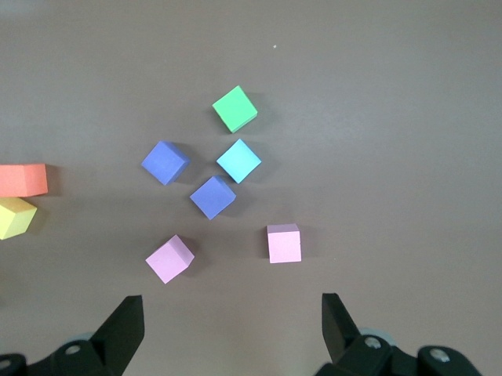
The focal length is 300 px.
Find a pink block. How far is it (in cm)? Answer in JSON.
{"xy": [173, 258], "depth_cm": 58.7}
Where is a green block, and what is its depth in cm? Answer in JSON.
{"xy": [236, 110], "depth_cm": 55.1}
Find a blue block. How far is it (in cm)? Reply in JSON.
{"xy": [166, 162], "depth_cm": 56.9}
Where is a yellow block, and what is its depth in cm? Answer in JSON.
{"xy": [16, 211], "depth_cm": 57.9}
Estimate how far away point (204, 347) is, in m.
0.675
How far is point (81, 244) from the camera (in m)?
0.652
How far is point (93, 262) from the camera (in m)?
0.656
